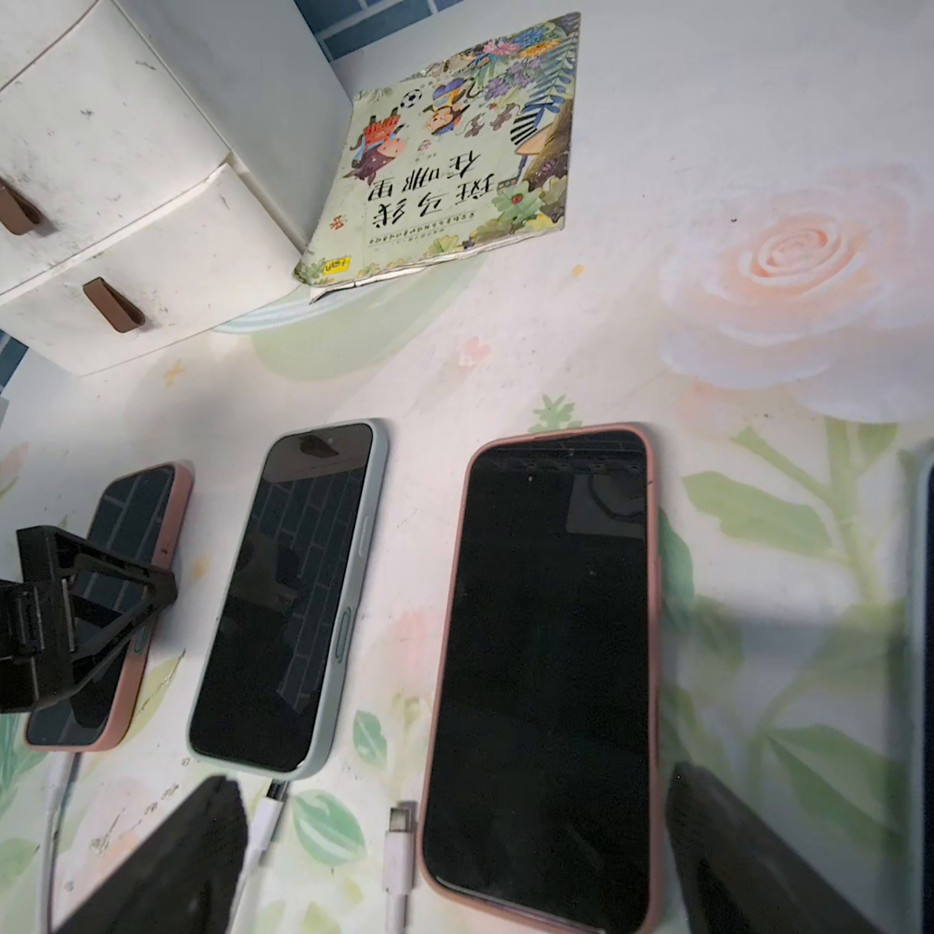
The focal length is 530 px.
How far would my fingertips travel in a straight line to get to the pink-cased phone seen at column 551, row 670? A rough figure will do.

I estimate 3 inches.

